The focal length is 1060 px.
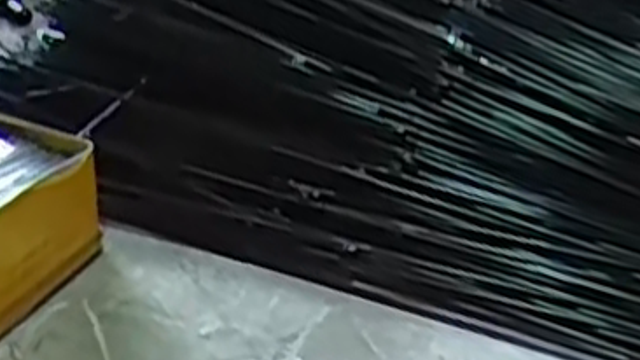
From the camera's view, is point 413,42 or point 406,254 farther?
point 413,42

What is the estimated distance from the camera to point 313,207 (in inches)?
22.25

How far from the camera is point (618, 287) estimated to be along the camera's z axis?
1.715ft

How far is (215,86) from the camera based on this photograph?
0.628 meters

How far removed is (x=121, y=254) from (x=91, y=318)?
5.7cm

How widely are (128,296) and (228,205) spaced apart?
0.077 metres

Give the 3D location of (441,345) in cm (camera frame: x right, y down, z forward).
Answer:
(5.8, 7.9, 50.1)

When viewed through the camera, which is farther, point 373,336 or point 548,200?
point 548,200

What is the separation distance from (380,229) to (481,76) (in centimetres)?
14.4

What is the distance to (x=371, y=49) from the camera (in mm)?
658

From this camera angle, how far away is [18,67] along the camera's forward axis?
64.9 cm

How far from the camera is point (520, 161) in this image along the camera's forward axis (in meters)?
0.601

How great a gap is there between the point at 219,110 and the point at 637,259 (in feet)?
0.812

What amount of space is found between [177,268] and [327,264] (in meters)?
0.077

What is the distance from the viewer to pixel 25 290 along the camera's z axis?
19.57 inches

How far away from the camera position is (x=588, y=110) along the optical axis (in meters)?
0.622

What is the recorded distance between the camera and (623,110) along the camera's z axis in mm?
629

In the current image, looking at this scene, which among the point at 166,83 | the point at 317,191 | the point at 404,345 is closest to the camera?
the point at 404,345

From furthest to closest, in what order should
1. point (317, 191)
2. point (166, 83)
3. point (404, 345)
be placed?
point (166, 83), point (317, 191), point (404, 345)

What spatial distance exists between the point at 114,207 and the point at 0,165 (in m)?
0.062

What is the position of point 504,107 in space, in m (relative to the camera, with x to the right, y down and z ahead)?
(0.109, -0.043, 0.626)

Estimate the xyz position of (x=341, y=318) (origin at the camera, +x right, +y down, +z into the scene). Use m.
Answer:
(0.011, 0.067, 0.515)

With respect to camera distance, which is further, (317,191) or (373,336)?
(317,191)
